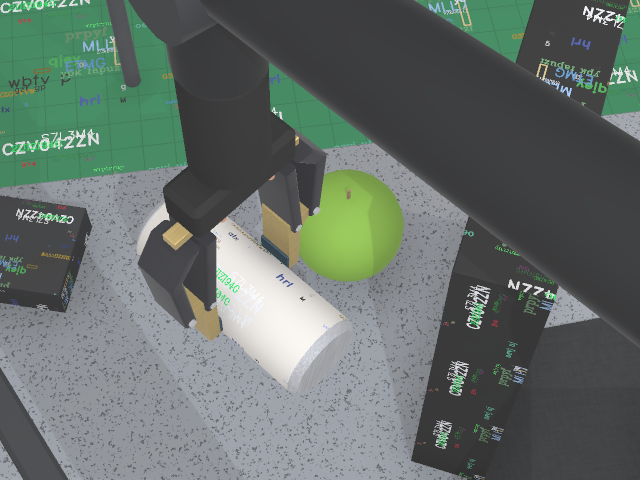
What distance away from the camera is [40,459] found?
0.261 metres

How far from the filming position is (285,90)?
6.520ft

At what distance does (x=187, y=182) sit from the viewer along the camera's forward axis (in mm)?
554

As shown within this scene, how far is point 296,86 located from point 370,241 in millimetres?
1199

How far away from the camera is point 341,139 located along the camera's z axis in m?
1.937

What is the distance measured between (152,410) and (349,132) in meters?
1.168

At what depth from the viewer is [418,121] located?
32.8 centimetres

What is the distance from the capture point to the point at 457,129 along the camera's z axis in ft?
1.040

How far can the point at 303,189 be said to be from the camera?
64.4 centimetres

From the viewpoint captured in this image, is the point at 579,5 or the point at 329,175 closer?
the point at 579,5

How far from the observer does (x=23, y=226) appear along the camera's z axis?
0.869m

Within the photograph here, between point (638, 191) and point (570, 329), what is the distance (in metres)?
0.591

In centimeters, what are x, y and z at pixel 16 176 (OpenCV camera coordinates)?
(-49.5, -10.3, 189.8)

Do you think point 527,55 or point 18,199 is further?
point 18,199

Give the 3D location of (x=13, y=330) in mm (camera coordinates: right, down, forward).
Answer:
(-226, 67, 859)

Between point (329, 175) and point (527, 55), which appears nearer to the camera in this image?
point (527, 55)

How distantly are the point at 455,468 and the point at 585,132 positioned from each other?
1.724 feet
